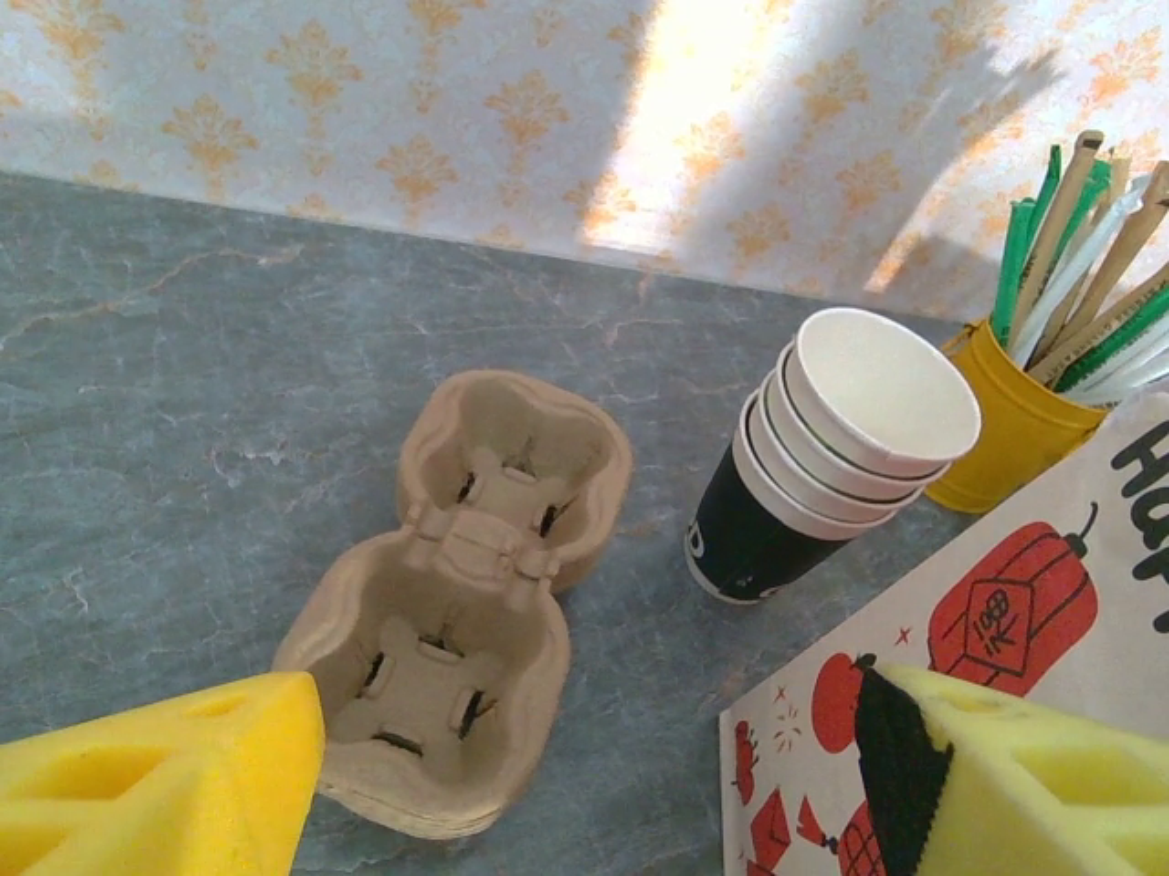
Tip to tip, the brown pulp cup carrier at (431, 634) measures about 0.214 m.
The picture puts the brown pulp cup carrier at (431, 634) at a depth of 0.321 m.
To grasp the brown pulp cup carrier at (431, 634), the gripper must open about 0.100 m.
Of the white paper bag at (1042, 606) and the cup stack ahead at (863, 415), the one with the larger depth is the cup stack ahead.
